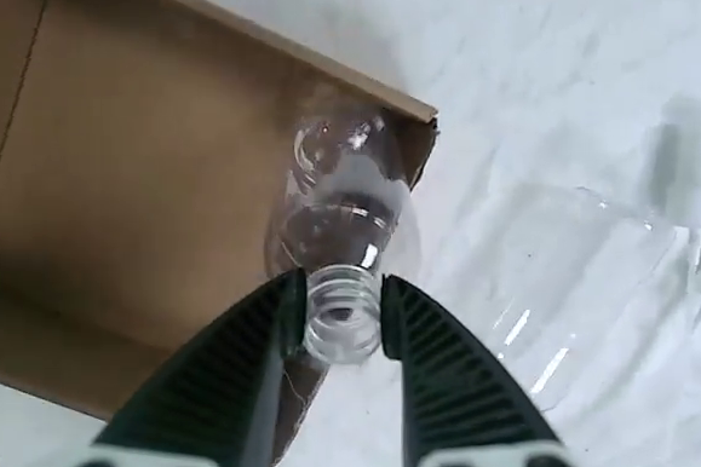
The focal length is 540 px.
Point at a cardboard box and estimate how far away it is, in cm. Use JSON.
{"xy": [130, 136], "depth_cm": 22.7}
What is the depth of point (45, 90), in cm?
22.4
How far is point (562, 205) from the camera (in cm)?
23.6
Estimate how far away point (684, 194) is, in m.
0.235
